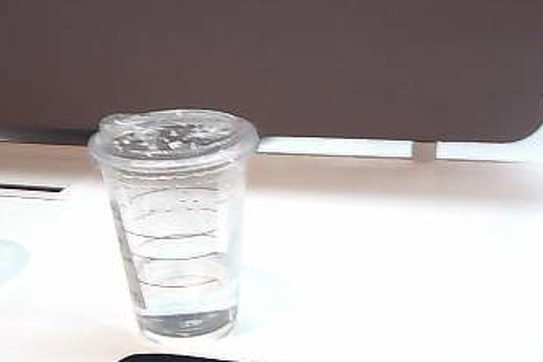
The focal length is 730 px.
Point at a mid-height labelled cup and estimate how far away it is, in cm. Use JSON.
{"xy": [173, 165], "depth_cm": 37.4}
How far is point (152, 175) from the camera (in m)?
0.38
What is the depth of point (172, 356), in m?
0.42
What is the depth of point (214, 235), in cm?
40.6
